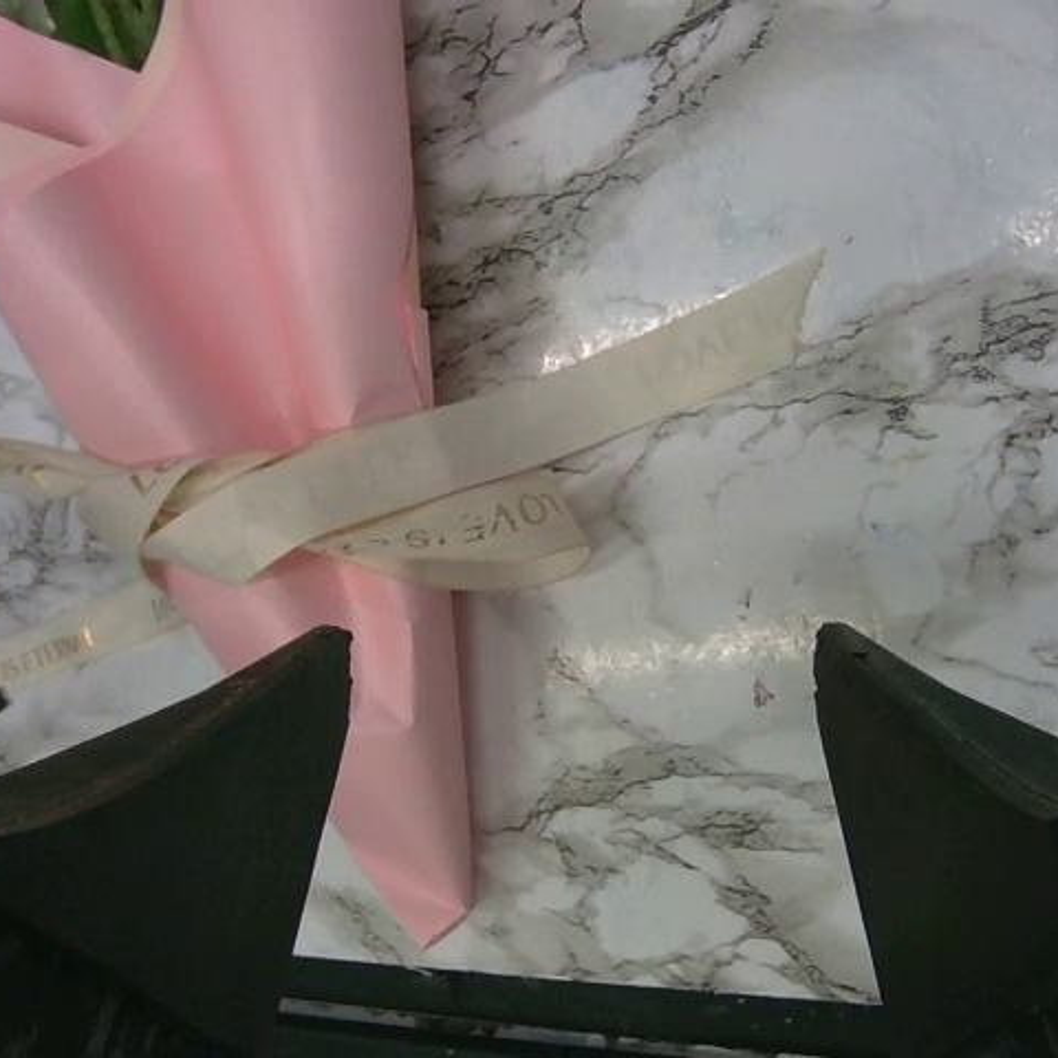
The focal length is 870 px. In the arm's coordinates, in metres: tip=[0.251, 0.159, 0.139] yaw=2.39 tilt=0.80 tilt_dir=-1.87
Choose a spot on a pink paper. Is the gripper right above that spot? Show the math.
Pink paper: at (190, 221)
Spot straight below the gripper: (763, 532)
Error right in the image ≈ -0.154 m
Error up in the image ≈ 0.093 m
Image right, in the arm's axes = (cos(yaw), sin(yaw)) = (cos(2.39), sin(2.39)) = (-0.731, 0.683)
Image up, in the arm's axes = (-sin(yaw), cos(yaw)) = (-0.683, -0.731)
Move = error right · image right + error up · image up = -0.154 · (-0.731, 0.683) + 0.093 · (-0.683, -0.731) = (0.049, -0.173) m
Target = tip + move = (0.251, 0.159) + (0.049, -0.173) = (0.300, -0.014) m
Length of the move = √(0.049² + (-0.173)²) = 0.180 m
Lined up (within 0.02 m)? 0.180 ≥ 0.02, so no
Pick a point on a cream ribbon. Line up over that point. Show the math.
Cream ribbon: at (439, 497)
Spot straight below the gripper: (763, 532)
Error right in the image ≈ -0.080 m
Error up in the image ≈ 0.014 m
Image right, in the arm's axes = (cos(yaw), sin(yaw)) = (cos(2.39), sin(2.39)) = (-0.731, 0.683)
Image up, in the arm's axes = (-sin(yaw), cos(yaw)) = (-0.683, -0.731)
Move = error right · image right + error up · image up = -0.080 · (-0.731, 0.683) + 0.014 · (-0.683, -0.731) = (0.049, -0.065) m
Target = tip + move = (0.251, 0.159) + (0.049, -0.065) = (0.300, 0.094) m
Length of the move = √(0.049² + (-0.065)²) = 0.081 m
Lined up before moving (within 0.02 m)? 0.081 ≥ 0.02, so no
